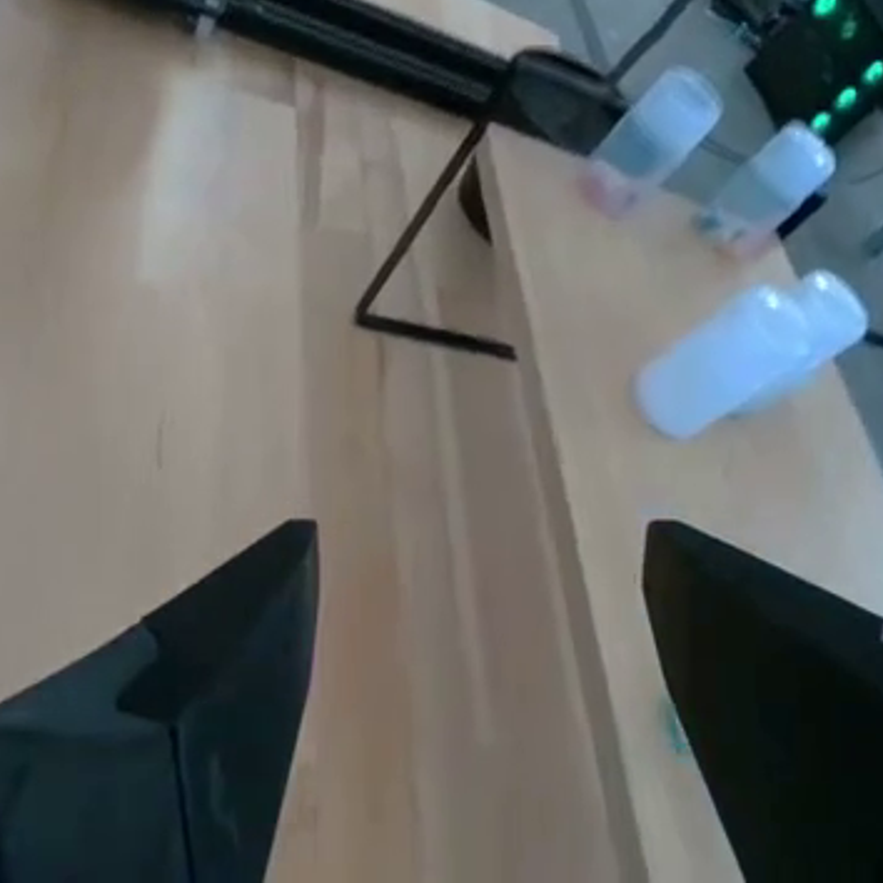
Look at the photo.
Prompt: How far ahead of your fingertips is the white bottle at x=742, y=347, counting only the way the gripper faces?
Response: The white bottle at x=742, y=347 is 7.2 in ahead.

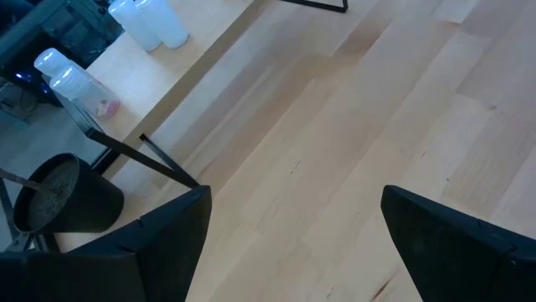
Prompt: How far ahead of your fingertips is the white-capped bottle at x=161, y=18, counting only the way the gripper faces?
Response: The white-capped bottle at x=161, y=18 is 10.0 in ahead.

